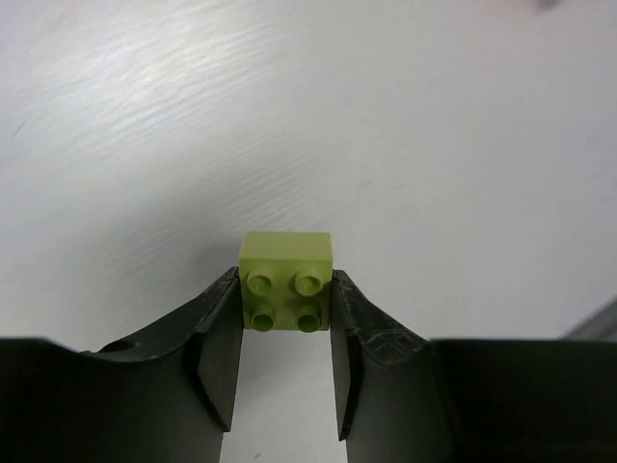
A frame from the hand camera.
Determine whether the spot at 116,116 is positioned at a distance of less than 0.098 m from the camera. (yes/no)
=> No.
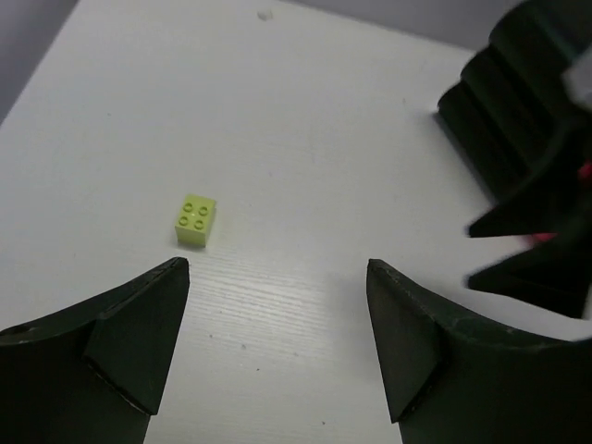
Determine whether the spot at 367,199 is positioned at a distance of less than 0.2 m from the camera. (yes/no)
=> No.
